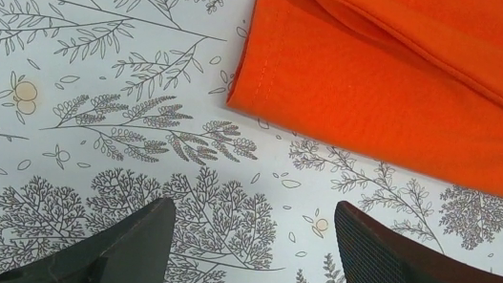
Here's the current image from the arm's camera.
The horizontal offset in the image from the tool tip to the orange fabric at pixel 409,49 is 8.7 cm right.
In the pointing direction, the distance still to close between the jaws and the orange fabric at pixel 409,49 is 10.0 cm.
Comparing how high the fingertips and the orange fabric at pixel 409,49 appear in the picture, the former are lower.
